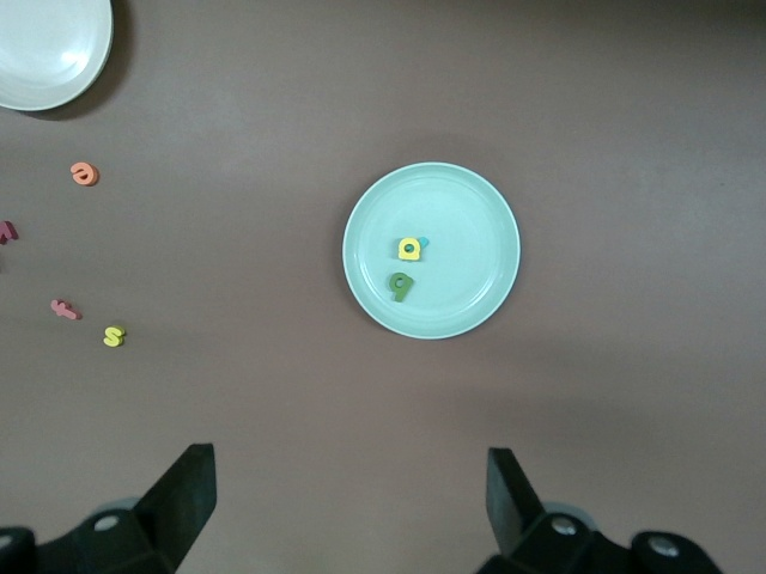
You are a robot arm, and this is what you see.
The blue plate at <443, 203> within 0.23 metres of the fingers' ends? Format: JSON
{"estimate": false}
